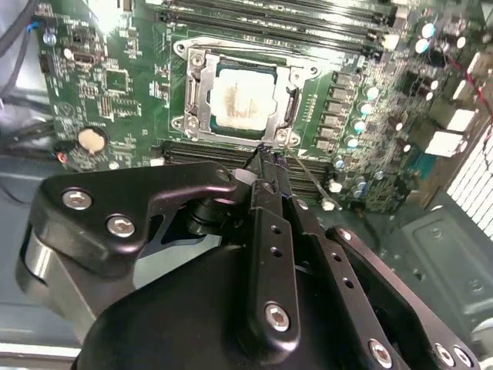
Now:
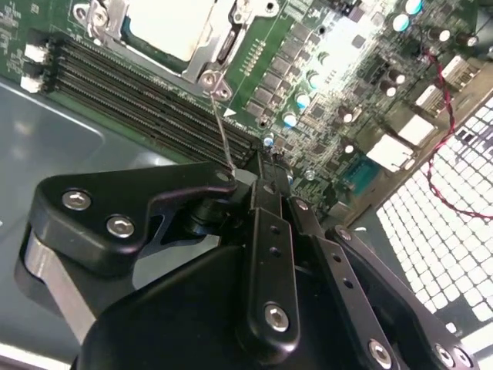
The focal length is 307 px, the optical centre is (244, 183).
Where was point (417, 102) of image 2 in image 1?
[454, 97]
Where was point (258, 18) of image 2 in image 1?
[307, 81]
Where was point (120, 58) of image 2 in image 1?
[211, 142]
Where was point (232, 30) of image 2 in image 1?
[291, 97]
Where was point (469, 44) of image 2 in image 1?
[484, 41]
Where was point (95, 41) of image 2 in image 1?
[192, 139]
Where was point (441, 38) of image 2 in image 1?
[459, 45]
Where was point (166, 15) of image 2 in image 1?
[240, 104]
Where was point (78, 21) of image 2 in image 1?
[175, 129]
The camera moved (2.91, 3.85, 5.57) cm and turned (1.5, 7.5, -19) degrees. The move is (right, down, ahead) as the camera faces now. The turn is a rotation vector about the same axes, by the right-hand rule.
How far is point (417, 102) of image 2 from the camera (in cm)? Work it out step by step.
Same point in image 1: (454, 97)
Lens distortion: small
With the camera's turn undone = (454, 97) rotated by (-1.5, -7.5, 19) degrees = (413, 172)
Parallax in y = 172 − 102 = 70 px
Pixels from centre = 172 − 183 = -11 px
Depth = (focal length × move down − pixels from centre × move ahead) / parallax = (307 × 3.85 − (-11) × 5.57) / 70 = (1181.95 − (-61.27)) / 70 = 1243.22 / 70 = 17.8 cm
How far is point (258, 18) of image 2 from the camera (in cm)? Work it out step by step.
Same point in image 1: (307, 81)
Lens distortion: small
With the camera's turn undone = (307, 81) rotated by (-1.5, -7.5, 19) degrees = (294, 111)
Parallax in y = 111 − 18 = 93 px
Pixels from centre = 111 − 183 = -72 px
Depth = (focal length × move down − pixels from centre × move ahead) / parallax = (307 × 3.85 − (-72) × 5.57) / 93 = (1181.95 − (-401.04)) / 93 = 1582.99 / 93 = 17.0 cm
